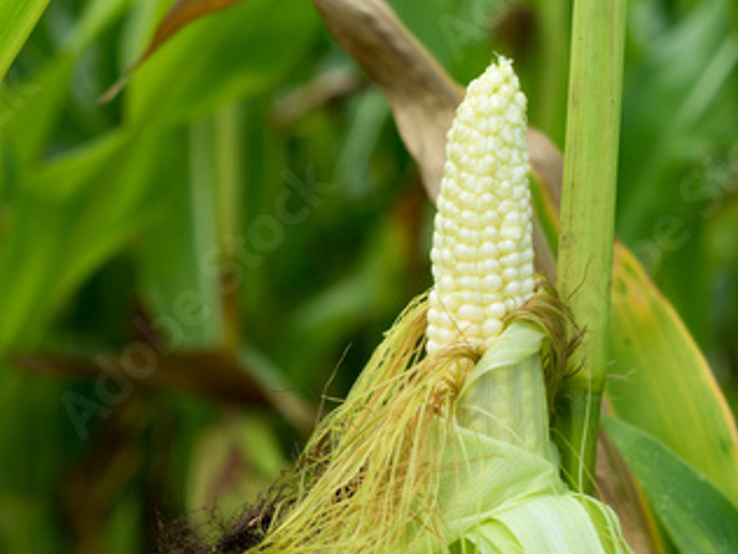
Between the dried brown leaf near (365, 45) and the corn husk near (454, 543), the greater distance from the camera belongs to the dried brown leaf.
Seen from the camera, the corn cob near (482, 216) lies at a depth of 671mm.
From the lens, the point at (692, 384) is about 838mm away.
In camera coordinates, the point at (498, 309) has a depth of 687mm.
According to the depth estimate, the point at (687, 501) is 787mm from the camera.
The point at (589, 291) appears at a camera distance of 691mm.
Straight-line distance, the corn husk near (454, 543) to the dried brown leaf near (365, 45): 278mm.
